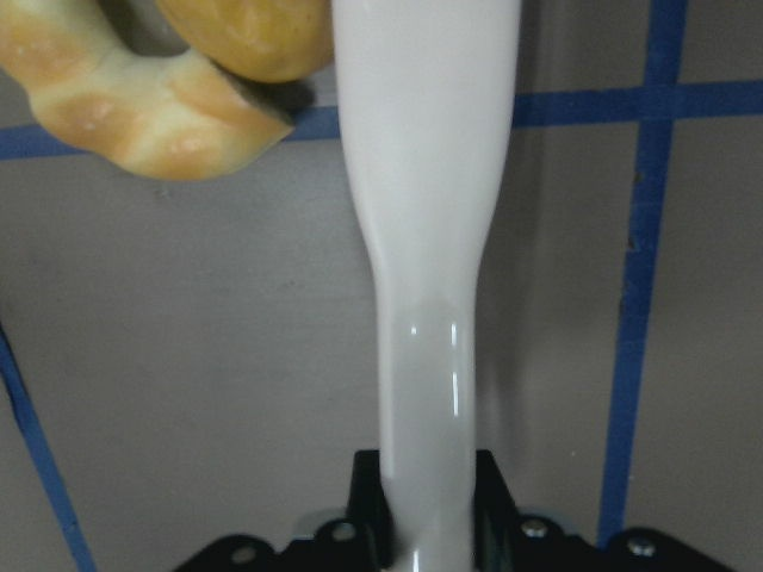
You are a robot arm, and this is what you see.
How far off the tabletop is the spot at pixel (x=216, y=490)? 0.0 inches
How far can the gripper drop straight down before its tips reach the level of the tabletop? 2.1 inches
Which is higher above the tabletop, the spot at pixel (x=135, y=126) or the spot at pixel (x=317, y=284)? the spot at pixel (x=135, y=126)
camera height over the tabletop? 7.0 inches
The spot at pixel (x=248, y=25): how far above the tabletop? 1.2 inches
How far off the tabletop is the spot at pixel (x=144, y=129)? 0.9 inches
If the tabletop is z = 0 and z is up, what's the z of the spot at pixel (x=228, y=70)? 0.7 inches
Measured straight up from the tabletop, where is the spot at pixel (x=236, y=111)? 0.8 inches
